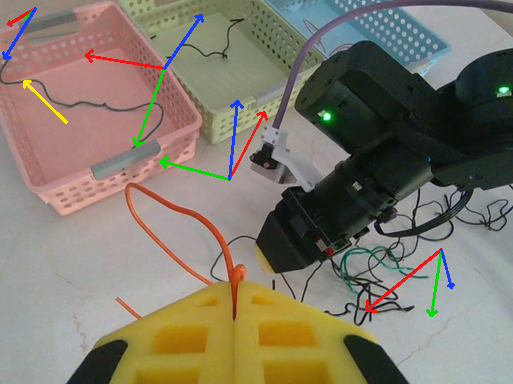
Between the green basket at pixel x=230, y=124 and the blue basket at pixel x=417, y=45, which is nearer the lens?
I'd say the green basket.
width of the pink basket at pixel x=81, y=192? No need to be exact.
0.22 m or so.
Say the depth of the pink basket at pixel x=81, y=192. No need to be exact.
Depth: 0.41 m.
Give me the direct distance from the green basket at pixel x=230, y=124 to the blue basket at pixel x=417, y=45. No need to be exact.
Roughly 0.37 m in a straight line.
